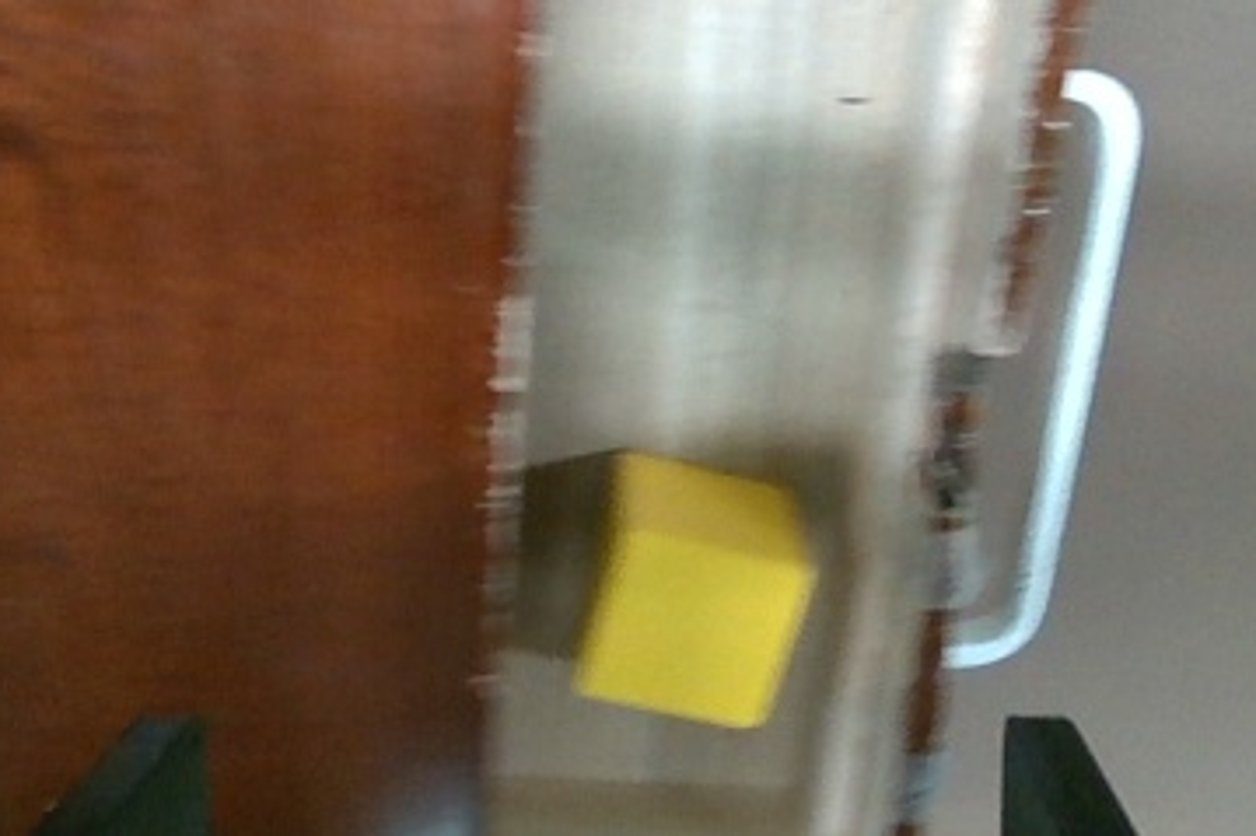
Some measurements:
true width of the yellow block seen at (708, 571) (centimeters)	5.2
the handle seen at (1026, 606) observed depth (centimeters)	54.2
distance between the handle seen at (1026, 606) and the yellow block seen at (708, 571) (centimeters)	25.3
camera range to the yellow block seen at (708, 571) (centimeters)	33.4
